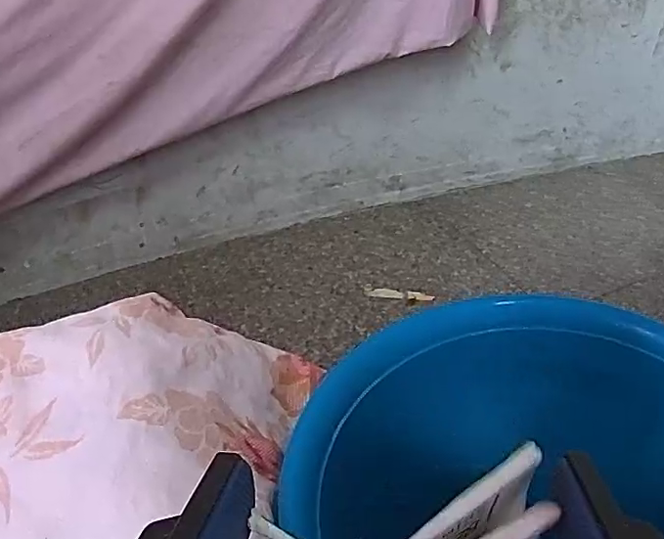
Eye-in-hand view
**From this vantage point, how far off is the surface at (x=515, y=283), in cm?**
108.7

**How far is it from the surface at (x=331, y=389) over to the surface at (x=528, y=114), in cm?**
121.4

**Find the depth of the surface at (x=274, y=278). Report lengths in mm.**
1100

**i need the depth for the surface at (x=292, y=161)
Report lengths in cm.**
115.4

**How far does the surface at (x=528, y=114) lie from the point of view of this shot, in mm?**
1323

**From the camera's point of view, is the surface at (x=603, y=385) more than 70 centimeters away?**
nope

